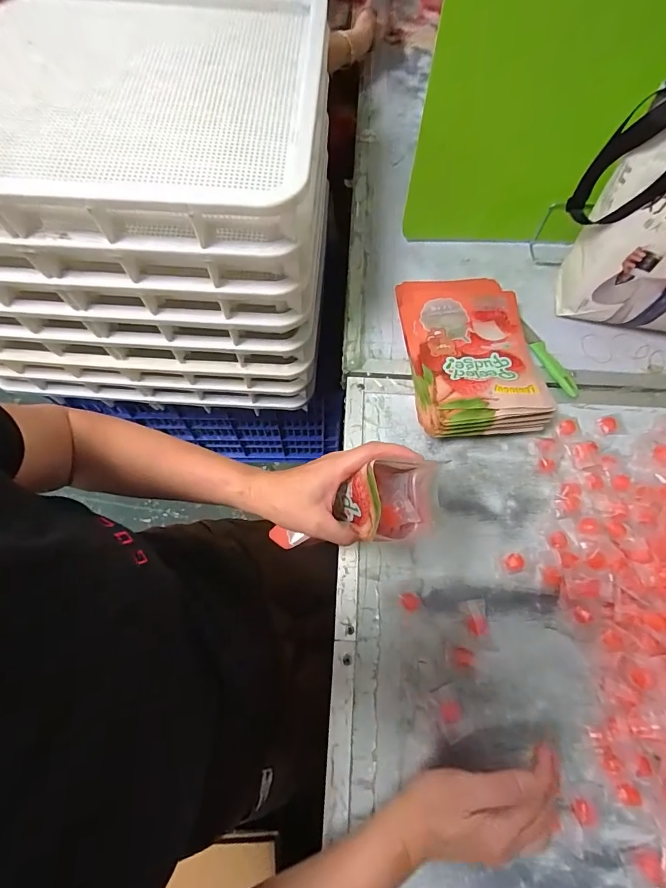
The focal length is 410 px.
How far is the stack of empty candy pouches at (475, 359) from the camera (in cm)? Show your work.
Opposite edges: (414, 395), (552, 396)
Physical size ≈ 20.4 cm
Apparent size = √((552 - 414)² + (396 - 395)²) = 138 px
Depth = focal length × physical size / apparent size = 410 × 20.4 / 138 = 60.6 cm
